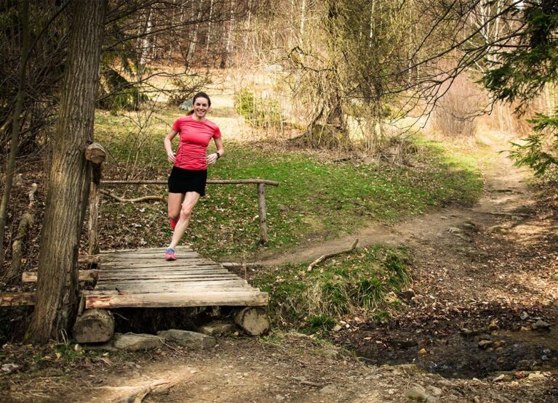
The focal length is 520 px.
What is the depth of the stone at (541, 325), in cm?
732.8
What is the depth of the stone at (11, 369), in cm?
442.2
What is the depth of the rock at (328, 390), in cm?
471.5
